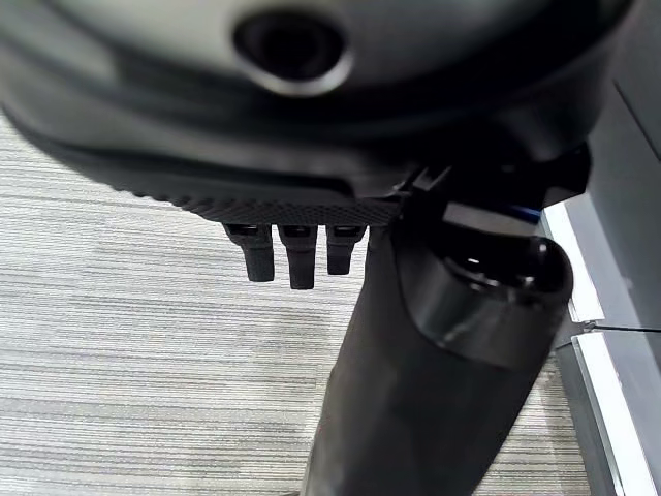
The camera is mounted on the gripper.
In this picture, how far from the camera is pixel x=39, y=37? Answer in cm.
Maybe 3.7cm.
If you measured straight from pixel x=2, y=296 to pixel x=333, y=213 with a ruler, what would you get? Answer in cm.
Roughly 85.2cm.
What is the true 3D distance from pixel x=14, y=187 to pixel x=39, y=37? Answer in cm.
Around 96.1cm, point to point.
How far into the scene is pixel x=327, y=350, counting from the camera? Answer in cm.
Maybe 59.9cm.
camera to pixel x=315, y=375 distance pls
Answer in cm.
58.3cm from the camera.
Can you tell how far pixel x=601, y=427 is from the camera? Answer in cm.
About 49.5cm.
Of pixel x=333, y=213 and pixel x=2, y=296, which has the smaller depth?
Going with pixel x=333, y=213.
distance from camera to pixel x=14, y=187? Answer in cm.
Its depth is about 68.5cm.
